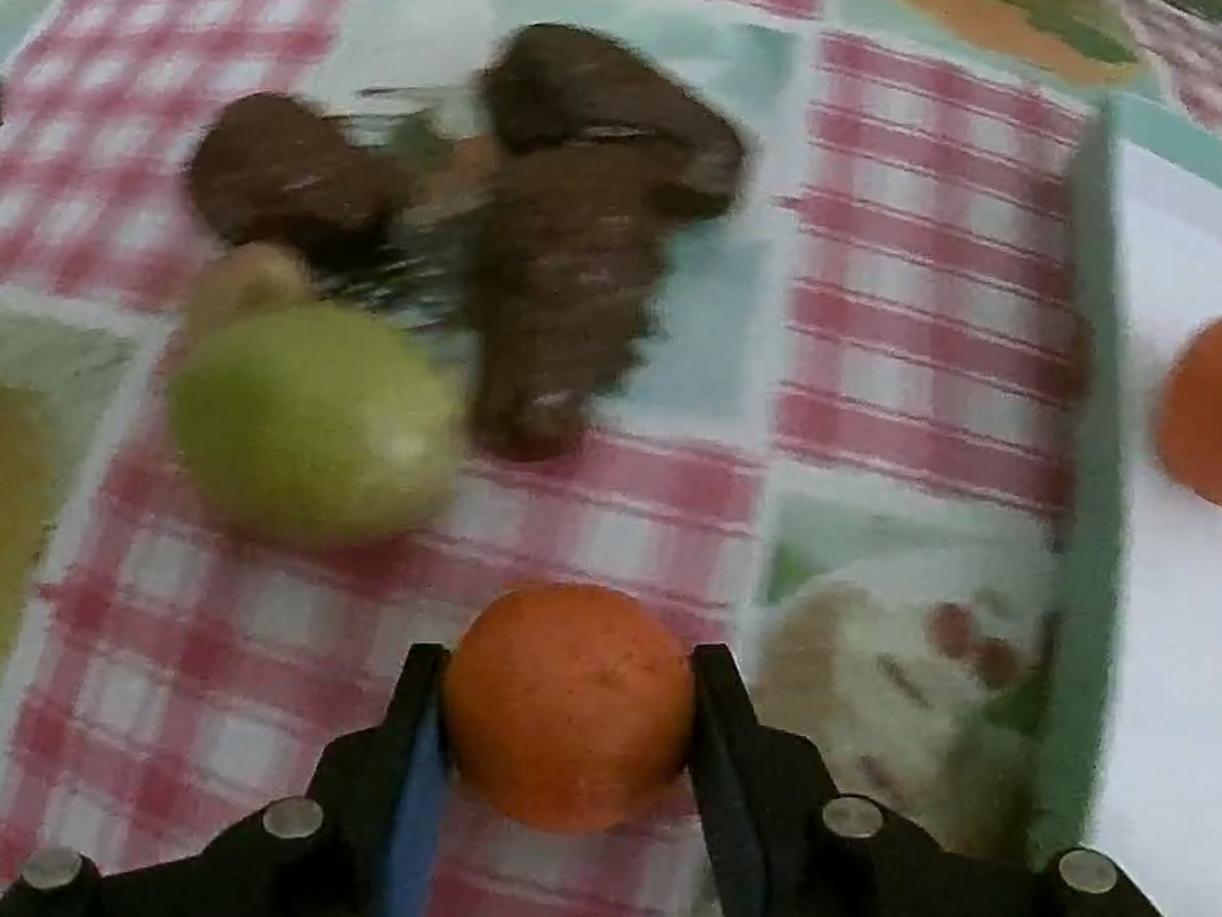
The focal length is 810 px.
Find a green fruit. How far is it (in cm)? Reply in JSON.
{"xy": [314, 424], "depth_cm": 11.1}
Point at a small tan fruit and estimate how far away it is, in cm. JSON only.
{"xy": [252, 277], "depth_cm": 13.6}
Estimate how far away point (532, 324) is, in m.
0.127
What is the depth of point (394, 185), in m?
0.152
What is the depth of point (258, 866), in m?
0.066
